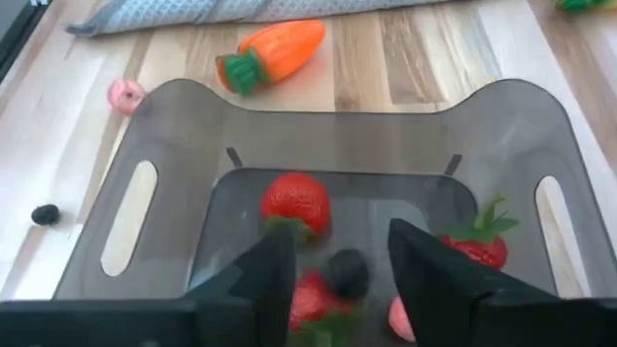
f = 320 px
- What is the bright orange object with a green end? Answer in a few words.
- a toy carrot
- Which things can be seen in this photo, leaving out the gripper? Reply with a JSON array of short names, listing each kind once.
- ["strawberry", "toy carrot", "dark berry", "pink berry", "gray tray", "cloth", "table"]
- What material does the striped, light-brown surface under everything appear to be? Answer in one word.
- wood
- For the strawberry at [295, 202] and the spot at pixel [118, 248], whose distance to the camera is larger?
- the spot at pixel [118, 248]
